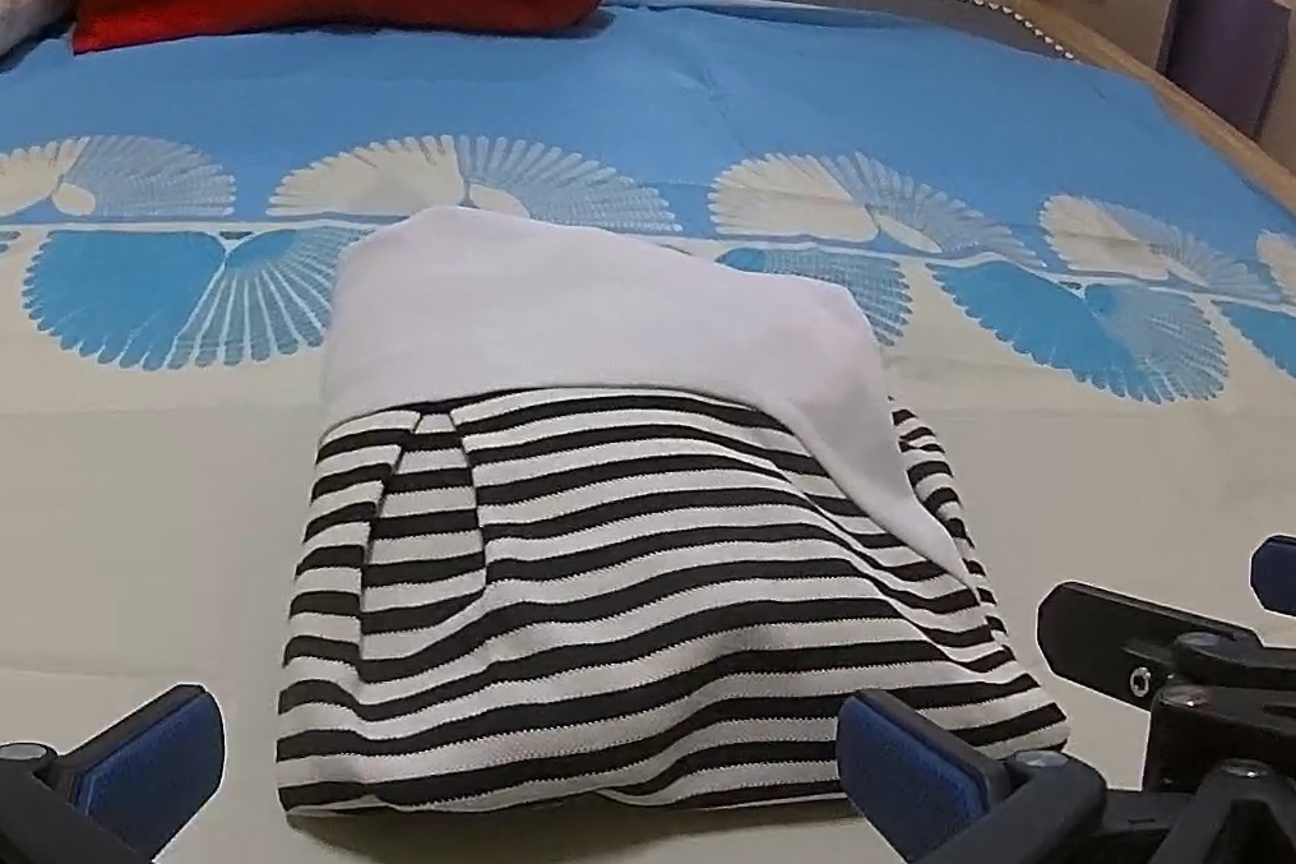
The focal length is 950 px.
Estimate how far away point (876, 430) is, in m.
0.377
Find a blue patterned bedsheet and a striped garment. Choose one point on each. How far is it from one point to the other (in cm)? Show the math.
Blue patterned bedsheet: pixel (193, 190), depth ≈ 62.2 cm
Striped garment: pixel (554, 594), depth ≈ 28.5 cm
Difference across the image ≈ 34.3 cm
Depth difference = 62.2 - 28.5 = 33.7 cm
Distance = √(difference across the image² + depth difference²) = √(34.3² + 33.7²) = 48.1 cm
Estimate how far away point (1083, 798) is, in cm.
8.1
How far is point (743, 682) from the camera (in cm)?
28.4
